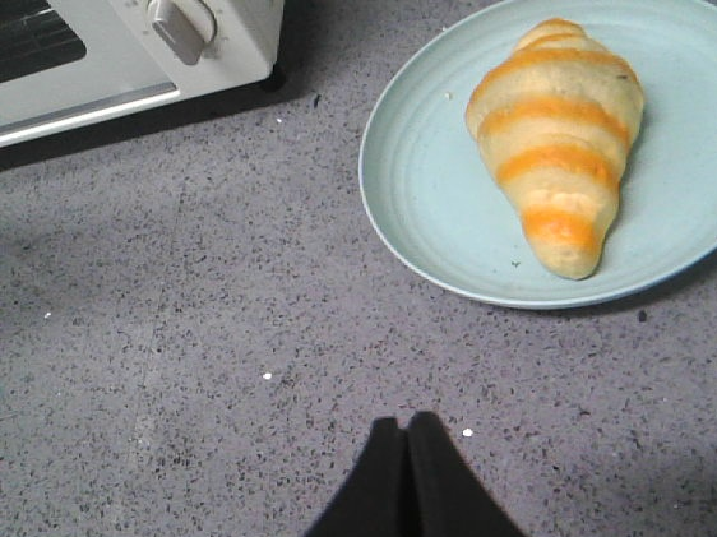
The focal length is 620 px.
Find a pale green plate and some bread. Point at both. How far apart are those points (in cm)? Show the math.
Pale green plate: pixel (709, 149), depth ≈ 29.6 cm
Bread: pixel (554, 115), depth ≈ 28.0 cm
Difference across the image ≈ 7.7 cm
Depth difference = 29.6 - 28.0 = 1.6 cm
Total distance = √(difference across the image² + depth difference²) = √(7.7² + 1.6²) = 7.9 cm
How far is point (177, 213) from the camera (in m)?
0.391
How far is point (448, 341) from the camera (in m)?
0.292
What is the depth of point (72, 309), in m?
0.377
